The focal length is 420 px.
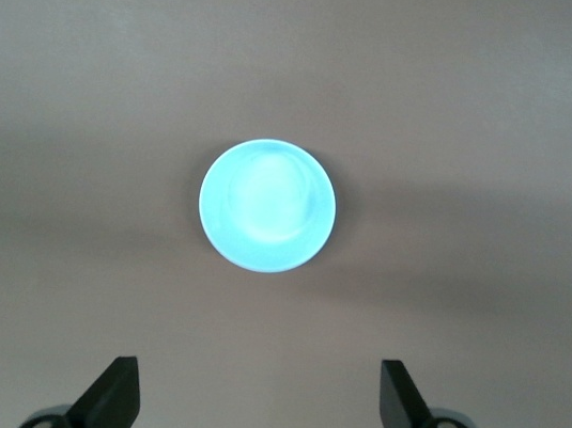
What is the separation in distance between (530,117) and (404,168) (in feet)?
0.39

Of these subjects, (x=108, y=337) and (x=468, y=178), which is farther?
(x=108, y=337)

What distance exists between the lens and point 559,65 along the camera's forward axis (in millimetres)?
358

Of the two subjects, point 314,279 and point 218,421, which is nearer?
point 314,279

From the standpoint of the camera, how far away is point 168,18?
36.9 cm

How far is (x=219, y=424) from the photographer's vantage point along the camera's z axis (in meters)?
0.47

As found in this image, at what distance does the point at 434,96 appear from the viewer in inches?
14.61

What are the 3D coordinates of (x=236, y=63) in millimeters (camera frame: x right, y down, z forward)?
(-44, -136, 375)

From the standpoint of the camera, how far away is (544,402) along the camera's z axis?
0.44m

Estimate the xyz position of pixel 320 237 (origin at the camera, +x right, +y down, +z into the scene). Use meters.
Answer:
(0.031, 0.021, 0.370)

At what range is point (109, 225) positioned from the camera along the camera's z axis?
1.376 ft

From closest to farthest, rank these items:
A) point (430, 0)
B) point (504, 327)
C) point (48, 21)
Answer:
point (430, 0)
point (48, 21)
point (504, 327)

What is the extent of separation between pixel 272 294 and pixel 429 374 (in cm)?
19.1

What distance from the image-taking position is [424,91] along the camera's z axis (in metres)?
0.37

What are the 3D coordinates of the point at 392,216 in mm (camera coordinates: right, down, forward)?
(104, 2, 400)

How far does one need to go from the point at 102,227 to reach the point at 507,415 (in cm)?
47.7

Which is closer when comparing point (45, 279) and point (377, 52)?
point (377, 52)

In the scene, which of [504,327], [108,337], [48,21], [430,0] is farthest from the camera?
[108,337]

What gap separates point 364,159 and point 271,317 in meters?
0.19

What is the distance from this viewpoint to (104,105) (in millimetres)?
391

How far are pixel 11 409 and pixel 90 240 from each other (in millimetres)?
243

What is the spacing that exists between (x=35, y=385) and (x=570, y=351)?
58.8 centimetres

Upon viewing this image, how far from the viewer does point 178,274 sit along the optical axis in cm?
42.8
